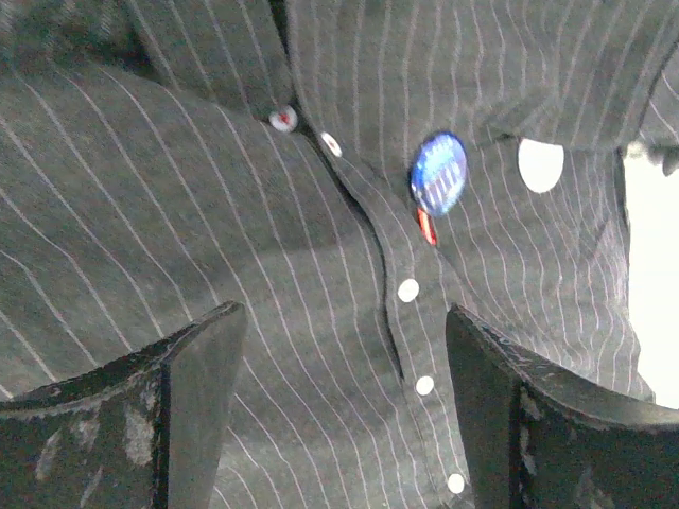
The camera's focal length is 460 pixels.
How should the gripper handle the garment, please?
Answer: Please pinch a fold of the fabric gently and lift slowly, so that the buttons are not pulled or snagged.
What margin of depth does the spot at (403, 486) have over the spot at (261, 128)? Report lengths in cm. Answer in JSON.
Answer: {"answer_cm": 11.0}
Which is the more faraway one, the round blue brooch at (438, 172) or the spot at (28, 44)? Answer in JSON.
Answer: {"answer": "round blue brooch at (438, 172)"}
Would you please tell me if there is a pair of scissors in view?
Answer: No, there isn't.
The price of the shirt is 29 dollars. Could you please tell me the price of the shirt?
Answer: 29 dollars
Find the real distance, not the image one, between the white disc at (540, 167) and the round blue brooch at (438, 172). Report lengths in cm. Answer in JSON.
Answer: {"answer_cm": 8.3}
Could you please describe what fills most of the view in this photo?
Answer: Dark grey fabric with thin pale stripes, which looks like a buttoned garment, fills most of the view.
